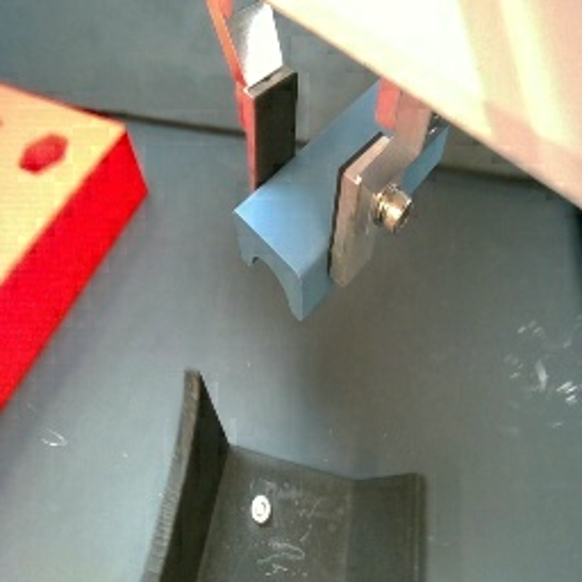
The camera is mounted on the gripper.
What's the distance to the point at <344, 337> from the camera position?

About 0.236 meters.

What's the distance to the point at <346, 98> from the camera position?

About 0.301 meters.

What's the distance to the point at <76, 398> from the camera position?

About 0.225 meters.

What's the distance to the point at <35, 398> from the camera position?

About 0.227 meters.

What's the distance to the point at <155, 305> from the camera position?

About 0.254 meters.

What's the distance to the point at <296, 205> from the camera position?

About 0.149 meters.

